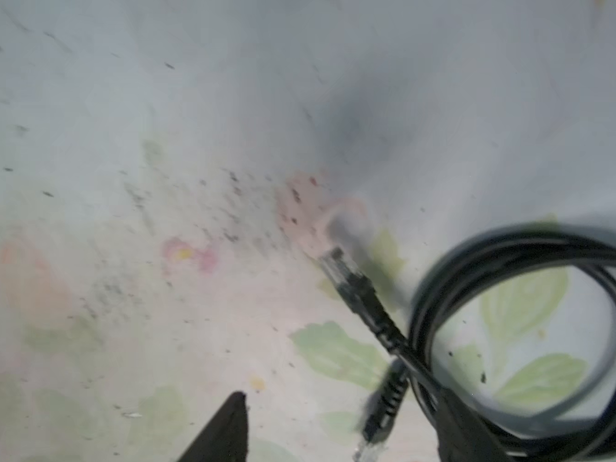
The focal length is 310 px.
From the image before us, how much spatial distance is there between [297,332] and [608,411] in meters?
0.136

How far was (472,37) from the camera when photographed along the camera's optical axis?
10.2 cm

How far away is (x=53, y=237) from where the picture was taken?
16.6 centimetres

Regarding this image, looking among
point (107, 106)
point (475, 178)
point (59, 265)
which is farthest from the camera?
point (59, 265)

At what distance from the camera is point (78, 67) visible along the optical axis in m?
0.139

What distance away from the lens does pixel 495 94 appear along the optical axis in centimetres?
10.4

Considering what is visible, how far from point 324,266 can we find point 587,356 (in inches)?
4.58

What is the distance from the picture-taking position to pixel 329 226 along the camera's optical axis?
13.1 cm

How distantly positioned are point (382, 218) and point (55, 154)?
150mm

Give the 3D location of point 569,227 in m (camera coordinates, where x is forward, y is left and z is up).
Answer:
(0.109, -0.100, 0.001)

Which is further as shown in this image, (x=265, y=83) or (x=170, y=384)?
(x=170, y=384)

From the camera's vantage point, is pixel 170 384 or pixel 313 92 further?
pixel 170 384

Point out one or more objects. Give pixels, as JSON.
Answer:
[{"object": "coiled Ethernet cable", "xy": [557, 242]}]

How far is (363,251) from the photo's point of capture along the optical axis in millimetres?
131

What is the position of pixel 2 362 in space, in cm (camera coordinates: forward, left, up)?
(19.9, 17.6, -7.1)

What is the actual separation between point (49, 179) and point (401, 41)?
6.53 inches

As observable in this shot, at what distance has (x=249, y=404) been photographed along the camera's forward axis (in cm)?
16.7

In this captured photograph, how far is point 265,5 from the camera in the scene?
0.115 meters
